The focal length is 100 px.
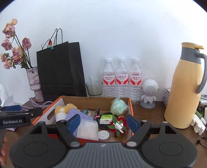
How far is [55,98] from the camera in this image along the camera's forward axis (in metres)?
0.486

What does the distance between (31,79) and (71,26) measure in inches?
15.59

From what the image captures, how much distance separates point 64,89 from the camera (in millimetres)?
449

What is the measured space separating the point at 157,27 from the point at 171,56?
0.163 m

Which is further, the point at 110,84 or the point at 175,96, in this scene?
the point at 110,84

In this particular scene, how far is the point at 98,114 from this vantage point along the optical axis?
1.237ft

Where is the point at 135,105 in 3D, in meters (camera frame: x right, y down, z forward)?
(0.159, 0.061, 0.464)

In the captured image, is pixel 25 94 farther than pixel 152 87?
Yes

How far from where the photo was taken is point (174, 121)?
283 mm

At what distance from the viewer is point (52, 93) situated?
481 millimetres

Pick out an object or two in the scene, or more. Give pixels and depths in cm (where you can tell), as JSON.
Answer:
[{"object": "white disc", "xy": [103, 135], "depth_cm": 29.4}, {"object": "clear tub", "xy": [87, 129]}, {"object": "bench", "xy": [148, 115], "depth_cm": 38.1}, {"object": "tissue pack", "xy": [106, 118], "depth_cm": 32.7}, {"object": "red bow", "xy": [119, 125], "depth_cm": 28.7}, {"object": "green wad", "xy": [118, 105], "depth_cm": 34.6}]

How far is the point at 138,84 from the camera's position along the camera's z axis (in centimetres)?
41.7

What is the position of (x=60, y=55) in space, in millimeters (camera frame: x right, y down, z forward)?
(-198, -172, 381)

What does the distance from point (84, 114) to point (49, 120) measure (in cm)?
15.8

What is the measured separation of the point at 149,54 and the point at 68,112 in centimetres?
45.2

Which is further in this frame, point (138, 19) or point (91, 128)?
point (138, 19)

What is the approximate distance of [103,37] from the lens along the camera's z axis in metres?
0.412

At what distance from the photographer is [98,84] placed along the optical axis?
50.5 cm
